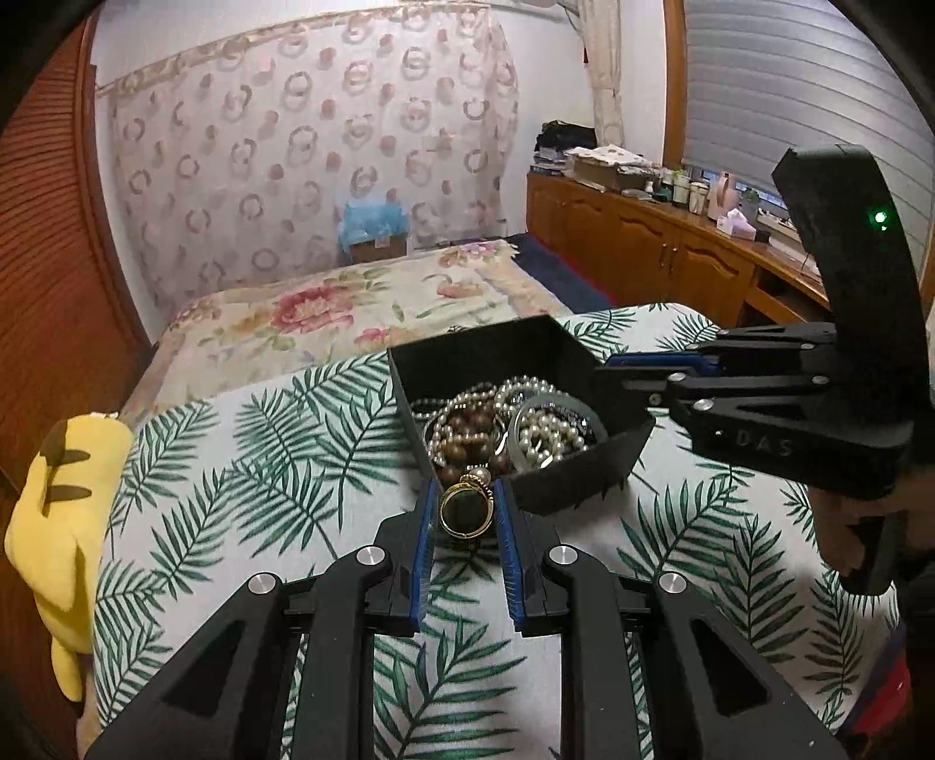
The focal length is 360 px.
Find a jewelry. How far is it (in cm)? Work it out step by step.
Location: (466, 510)
Opposite edges: (466, 475), (466, 539)
Span in the image = 539 - 475 = 64 px
Real span ≈ 2.5 cm
Distance = focal length * real span / span in the image = 360 * 2.5 / 64 = 14.1 cm
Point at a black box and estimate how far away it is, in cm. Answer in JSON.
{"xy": [433, 368], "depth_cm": 26.1}
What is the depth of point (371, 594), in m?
0.071
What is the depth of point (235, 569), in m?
0.172
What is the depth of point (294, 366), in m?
0.797
